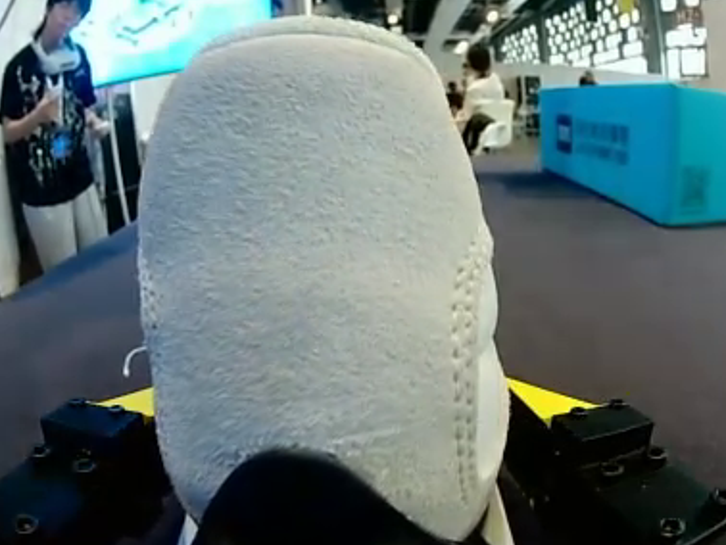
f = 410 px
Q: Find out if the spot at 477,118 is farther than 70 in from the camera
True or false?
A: True
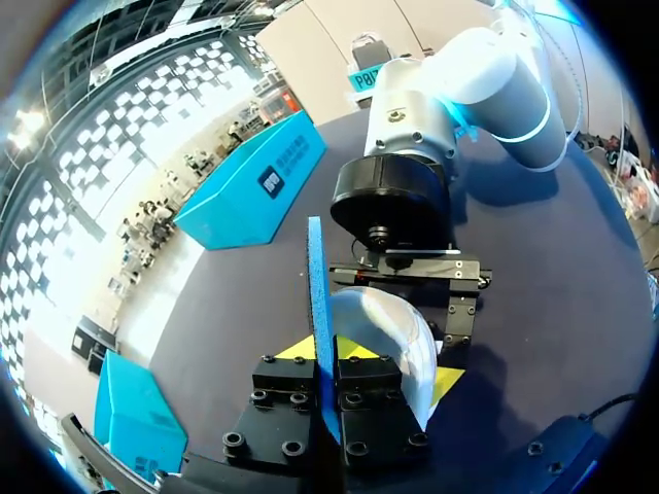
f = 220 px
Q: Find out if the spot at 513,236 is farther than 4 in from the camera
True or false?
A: True
